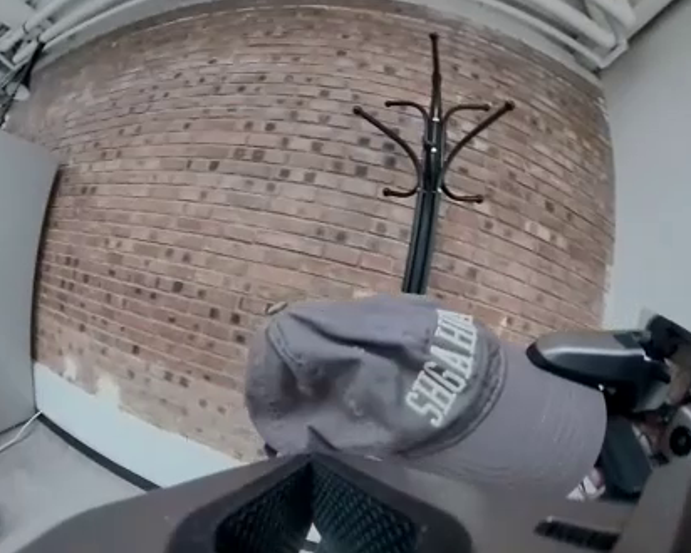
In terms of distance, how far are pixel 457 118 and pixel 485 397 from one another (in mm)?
1120

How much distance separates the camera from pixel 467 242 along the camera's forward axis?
88.8cm

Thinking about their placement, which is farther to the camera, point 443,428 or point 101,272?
point 101,272

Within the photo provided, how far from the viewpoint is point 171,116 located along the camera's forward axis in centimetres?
89.7

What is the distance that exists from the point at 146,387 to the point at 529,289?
1579mm

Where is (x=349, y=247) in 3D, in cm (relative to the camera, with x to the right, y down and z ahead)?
(1.5, -10.0, 87.0)

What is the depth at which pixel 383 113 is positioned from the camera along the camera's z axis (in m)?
0.920

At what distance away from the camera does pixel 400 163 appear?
90.2 centimetres

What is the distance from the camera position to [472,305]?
0.869m

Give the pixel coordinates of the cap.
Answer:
[394, 377]

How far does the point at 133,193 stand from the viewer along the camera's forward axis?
86.1 cm

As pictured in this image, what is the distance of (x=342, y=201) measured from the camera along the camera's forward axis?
0.882 metres

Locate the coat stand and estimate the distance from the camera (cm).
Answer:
(425, 217), 58.4 cm

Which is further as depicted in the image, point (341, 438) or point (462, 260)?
point (462, 260)

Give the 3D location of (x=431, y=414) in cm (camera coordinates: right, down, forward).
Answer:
(5.1, 7.6, 12.7)

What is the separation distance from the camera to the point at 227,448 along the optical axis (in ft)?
2.560

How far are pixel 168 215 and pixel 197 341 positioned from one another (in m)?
0.510

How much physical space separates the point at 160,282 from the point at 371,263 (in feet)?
2.622
